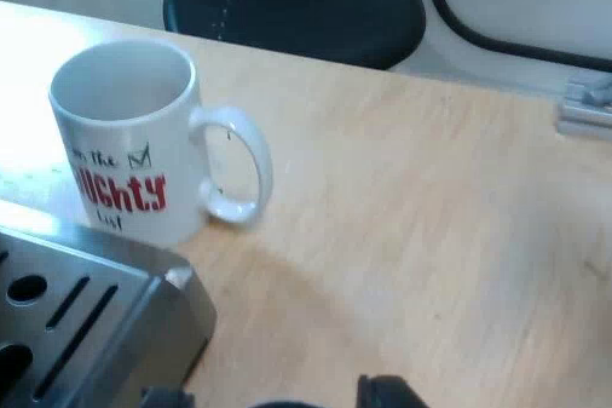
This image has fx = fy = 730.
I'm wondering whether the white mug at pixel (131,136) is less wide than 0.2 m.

Yes

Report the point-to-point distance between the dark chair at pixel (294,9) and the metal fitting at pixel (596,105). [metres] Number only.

0.534

